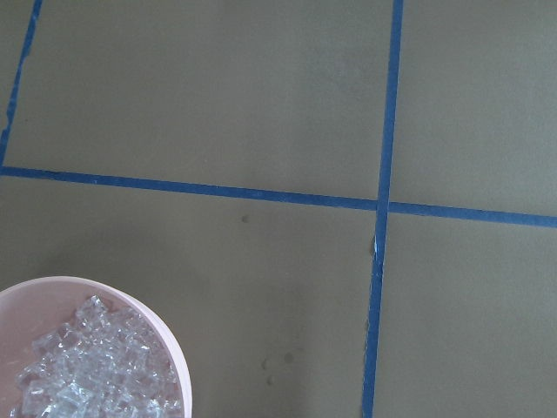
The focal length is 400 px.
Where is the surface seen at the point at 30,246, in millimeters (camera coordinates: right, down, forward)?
(-254, 39, 411)

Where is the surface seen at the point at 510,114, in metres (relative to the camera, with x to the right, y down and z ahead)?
(0.223, -0.090, 0.388)

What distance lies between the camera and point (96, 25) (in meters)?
0.448

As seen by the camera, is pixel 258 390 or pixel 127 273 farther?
pixel 127 273

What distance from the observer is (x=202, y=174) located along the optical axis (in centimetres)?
40.7

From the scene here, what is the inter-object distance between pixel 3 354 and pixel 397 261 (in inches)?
14.08

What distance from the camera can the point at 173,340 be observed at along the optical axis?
321 mm

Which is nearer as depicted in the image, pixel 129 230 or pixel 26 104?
pixel 129 230

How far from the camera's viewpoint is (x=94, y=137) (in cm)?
42.5

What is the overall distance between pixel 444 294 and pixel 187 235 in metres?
0.248

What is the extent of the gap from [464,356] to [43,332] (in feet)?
1.232

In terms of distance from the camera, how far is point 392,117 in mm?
398

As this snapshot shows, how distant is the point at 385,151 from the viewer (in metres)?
0.393

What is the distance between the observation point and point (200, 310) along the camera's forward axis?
0.383 metres

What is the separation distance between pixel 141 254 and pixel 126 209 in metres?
0.049

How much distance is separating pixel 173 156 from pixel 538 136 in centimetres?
35.7

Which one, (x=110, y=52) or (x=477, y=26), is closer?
(x=477, y=26)

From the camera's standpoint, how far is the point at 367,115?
401mm

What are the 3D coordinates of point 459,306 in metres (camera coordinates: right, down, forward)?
(0.162, 0.089, 0.363)

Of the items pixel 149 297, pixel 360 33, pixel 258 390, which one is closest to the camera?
pixel 258 390

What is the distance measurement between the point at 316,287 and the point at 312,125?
160 mm

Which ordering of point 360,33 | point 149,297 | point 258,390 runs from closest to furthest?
point 258,390, point 149,297, point 360,33

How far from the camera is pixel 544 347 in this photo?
351 mm
